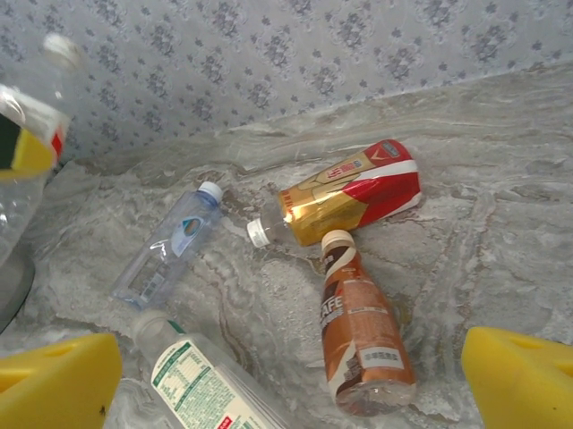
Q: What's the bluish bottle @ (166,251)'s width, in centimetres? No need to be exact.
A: 5 centimetres
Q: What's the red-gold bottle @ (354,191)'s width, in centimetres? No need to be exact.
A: 7 centimetres
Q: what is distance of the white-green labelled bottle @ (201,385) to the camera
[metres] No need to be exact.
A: 0.25 metres
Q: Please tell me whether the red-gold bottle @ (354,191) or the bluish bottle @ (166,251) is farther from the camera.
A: the bluish bottle
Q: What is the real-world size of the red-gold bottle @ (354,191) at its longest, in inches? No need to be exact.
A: 7 inches
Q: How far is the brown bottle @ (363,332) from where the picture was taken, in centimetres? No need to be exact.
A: 24 centimetres
